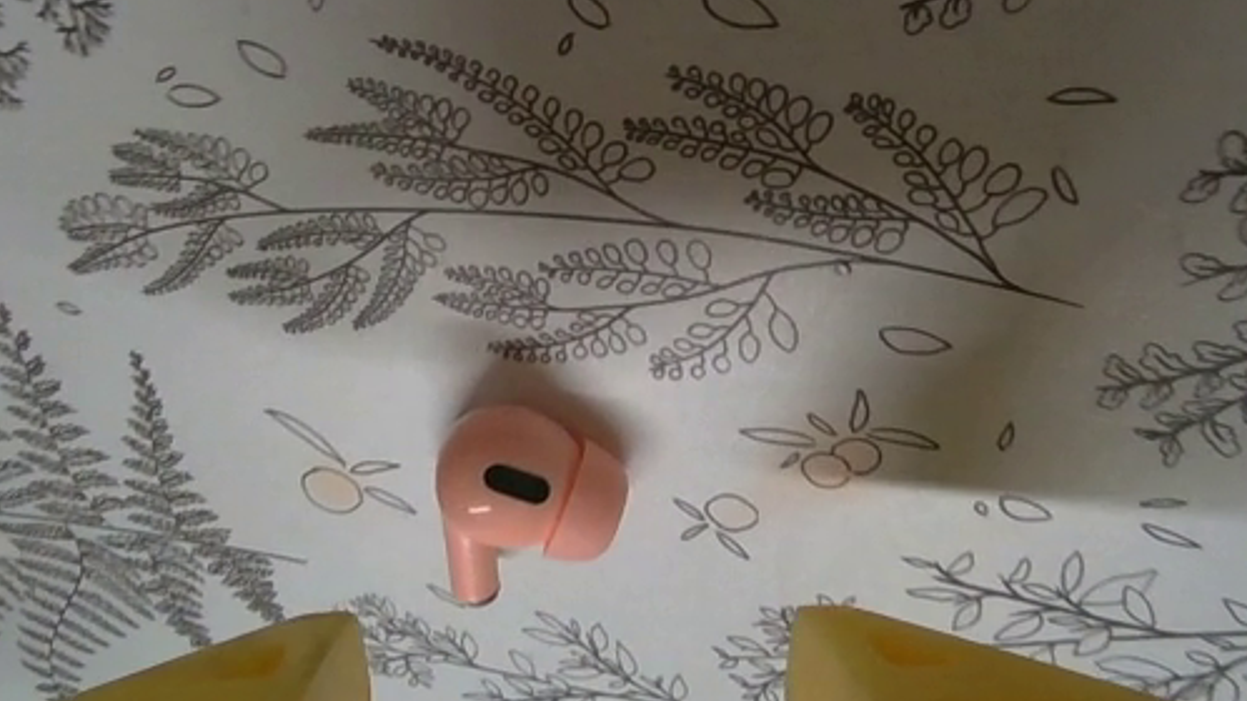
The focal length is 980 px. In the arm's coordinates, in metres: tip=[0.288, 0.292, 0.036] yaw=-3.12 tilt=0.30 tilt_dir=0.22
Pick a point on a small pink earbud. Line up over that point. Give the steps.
Small pink earbud: pixel (522, 481)
Going straight down, the gripper lands at: (617, 540)
Error right in the picture ~ -0.009 m
Error up in the picture ~ 0.009 m
Picture right, in the arm's axes = (cos(yaw), sin(yaw)) = (cos(-3.12), sin(-3.12)) = (-1.000, -0.022)
Picture up, in the arm's axes = (-sin(yaw), cos(yaw)) = (0.022, -1.000)
Move = error right * picture right + error up * picture up = -0.009 * (-1.000, -0.022) + 0.009 * (0.022, -1.000) = (0.009, -0.009) m
Target = tip + move = (0.288, 0.292) + (0.009, -0.009) = (0.297, 0.283) m
Length of the move = sqrt(0.009**2 + (-0.009)**2) = 0.013 m
Lined up before moving (within 0.02 m)? 0.013 < 0.02, so yes
